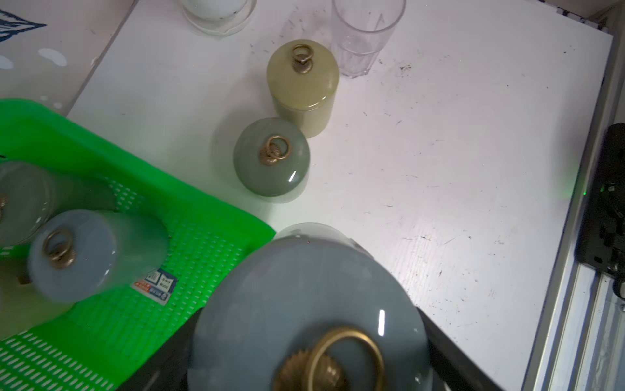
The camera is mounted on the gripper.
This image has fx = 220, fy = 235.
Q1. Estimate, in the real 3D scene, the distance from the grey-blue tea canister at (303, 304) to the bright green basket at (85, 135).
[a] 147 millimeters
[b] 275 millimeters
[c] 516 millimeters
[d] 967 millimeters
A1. [b] 275 millimeters

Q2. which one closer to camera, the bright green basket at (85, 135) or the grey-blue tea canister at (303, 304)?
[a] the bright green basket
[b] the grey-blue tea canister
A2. [b] the grey-blue tea canister

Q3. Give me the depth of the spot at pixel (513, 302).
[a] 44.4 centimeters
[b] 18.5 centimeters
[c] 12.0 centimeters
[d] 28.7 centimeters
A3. [d] 28.7 centimeters

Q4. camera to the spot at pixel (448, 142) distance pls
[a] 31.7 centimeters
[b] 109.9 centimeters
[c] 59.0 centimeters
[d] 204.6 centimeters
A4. [a] 31.7 centimeters

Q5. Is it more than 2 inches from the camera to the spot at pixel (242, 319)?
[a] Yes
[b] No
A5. [a] Yes

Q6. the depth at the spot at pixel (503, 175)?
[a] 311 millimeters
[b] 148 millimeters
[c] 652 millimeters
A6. [a] 311 millimeters

